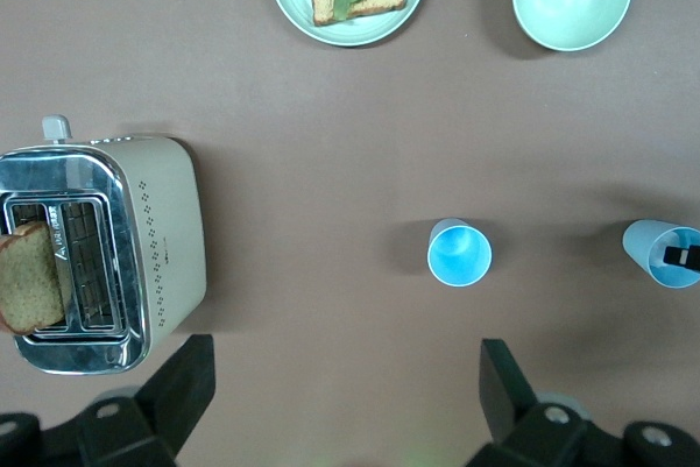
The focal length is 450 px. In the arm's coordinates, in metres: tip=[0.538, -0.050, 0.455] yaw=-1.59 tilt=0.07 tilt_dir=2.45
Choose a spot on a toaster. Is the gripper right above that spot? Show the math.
Toaster: pixel (118, 199)
Going straight down, the gripper lands at: (383, 190)
Error right in the image ≈ -0.264 m
Error up in the image ≈ 0.020 m
Image right, in the arm's axes = (cos(yaw), sin(yaw)) = (cos(-1.59), sin(-1.59)) = (-0.019, -1.000)
Image up, in the arm's axes = (-sin(yaw), cos(yaw)) = (1.000, -0.019)
Move = error right * image right + error up * image up = -0.264 * (-0.019, -1.000) + 0.020 * (1.000, -0.019) = (0.025, 0.264) m
Goal = tip + move = (0.538, -0.050) + (0.025, 0.264) = (0.563, 0.214) m
Distance to move = sqrt(0.025^2 + 0.264^2) = 0.265 m
Lined up (within 0.02 m)? 0.265 >= 0.02, so no
